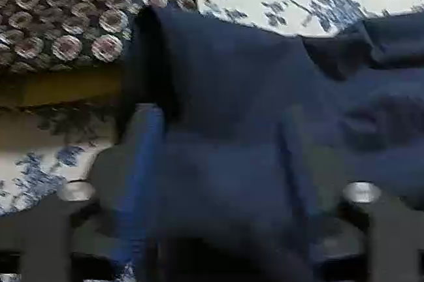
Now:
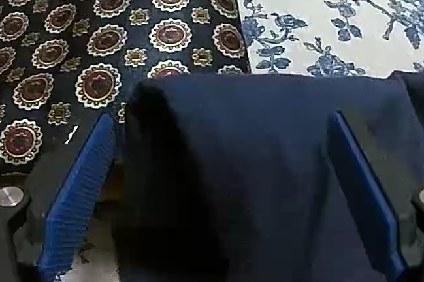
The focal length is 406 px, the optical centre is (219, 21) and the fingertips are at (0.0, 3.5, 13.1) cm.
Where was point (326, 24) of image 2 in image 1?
[261, 16]
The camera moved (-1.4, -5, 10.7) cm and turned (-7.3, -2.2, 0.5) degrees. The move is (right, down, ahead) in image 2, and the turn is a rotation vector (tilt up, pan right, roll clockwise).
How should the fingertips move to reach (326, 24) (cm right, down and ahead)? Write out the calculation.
Match in image 1: (261, 16)
Lens distortion: small
Corrected for the turn = (261, 16) rotated by (7.3, 2.2, -0.5) degrees = (277, -37)
Shift in y = -37 - 24 = -61 px
Pixels from centre = -37 - 21 = -58 px
Depth = (focal length * move down - pixels from centre * move ahead) / shift = (406 * (-5) - (-58) * 10.7) / (-61) = (-2030 - (-620.6)) / (-61) = -1409.4 / (-61) = 23.1 cm
Right of the camera ≈ 6.3 cm
Down from the camera ≈ 0.2 cm
Offset = (right, down, depth) - fingertips = (6.3, 0.2, 23.1) - (0.0, 3.5, 13.1) = (6.3, -3.3, 10.0) cm
Would the fingertips close on that exact spot? no
